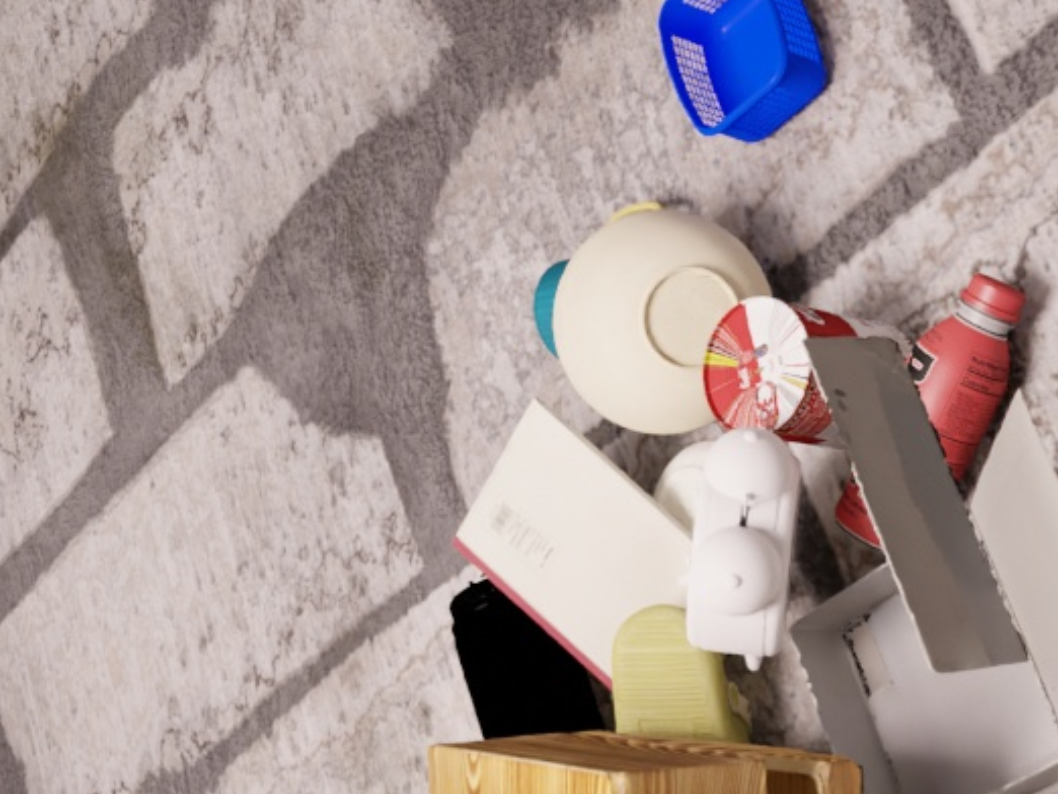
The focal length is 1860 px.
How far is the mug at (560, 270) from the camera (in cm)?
131.3
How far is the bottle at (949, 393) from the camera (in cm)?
113.7
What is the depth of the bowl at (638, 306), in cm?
121.4
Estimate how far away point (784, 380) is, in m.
1.12
